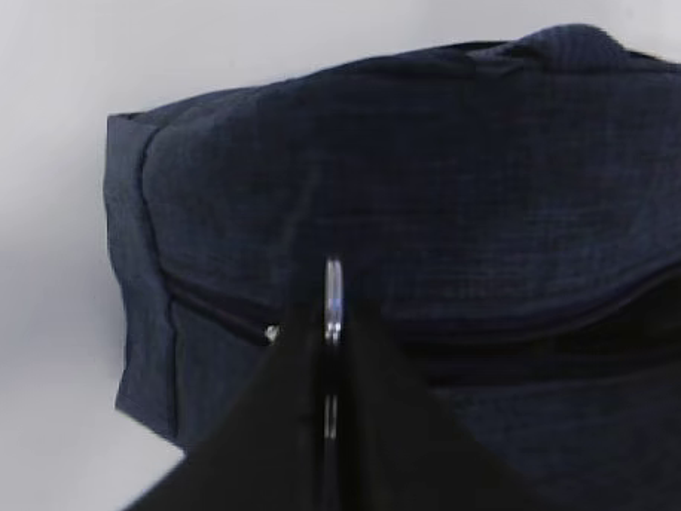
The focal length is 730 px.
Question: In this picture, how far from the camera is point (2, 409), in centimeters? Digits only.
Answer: 28.8

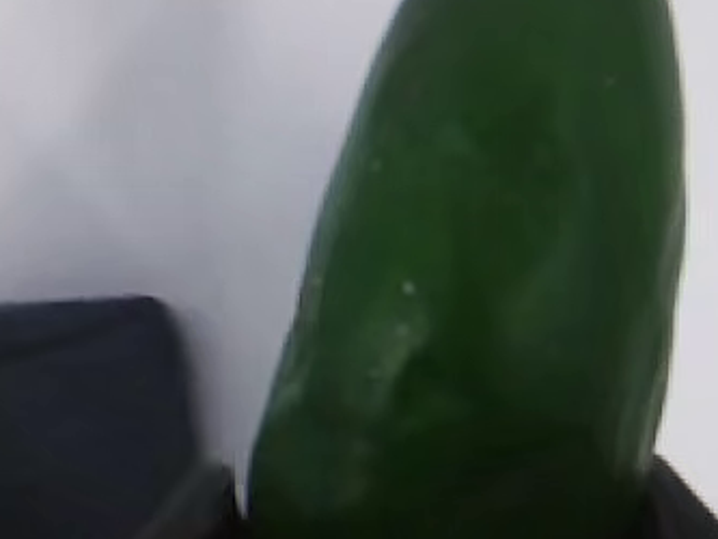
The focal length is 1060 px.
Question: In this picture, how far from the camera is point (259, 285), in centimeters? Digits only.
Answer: 32.4

